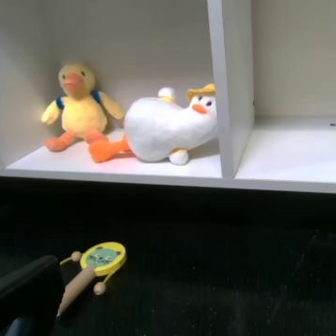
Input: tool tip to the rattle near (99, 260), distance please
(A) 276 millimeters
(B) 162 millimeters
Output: A
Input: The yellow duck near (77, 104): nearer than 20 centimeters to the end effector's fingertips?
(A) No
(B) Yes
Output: A
